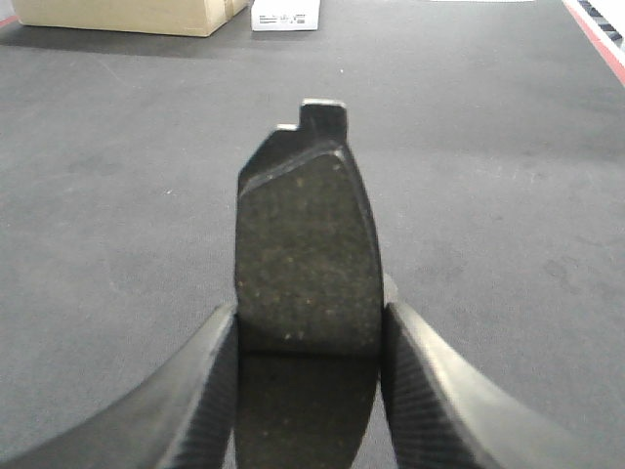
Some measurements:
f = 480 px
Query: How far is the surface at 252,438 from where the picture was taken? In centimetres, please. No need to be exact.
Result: 14cm.
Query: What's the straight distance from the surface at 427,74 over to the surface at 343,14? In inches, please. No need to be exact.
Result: 15in.
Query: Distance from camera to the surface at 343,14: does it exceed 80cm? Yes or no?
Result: Yes.
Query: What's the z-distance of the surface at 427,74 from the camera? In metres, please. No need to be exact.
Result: 0.84m.
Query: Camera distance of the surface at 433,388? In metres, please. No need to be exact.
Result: 0.08m.
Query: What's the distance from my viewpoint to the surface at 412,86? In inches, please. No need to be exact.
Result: 32in.
